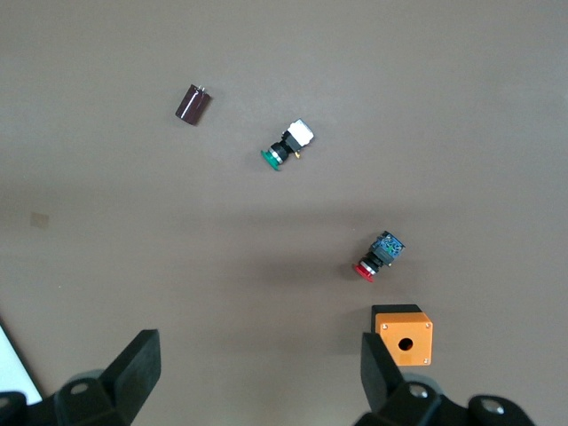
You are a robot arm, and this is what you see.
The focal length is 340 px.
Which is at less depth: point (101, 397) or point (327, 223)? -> point (101, 397)
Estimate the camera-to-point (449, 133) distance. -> 0.513m
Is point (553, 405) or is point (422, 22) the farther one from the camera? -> point (553, 405)
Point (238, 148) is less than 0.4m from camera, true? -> no
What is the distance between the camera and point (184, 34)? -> 0.499m
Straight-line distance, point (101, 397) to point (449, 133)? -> 0.538m
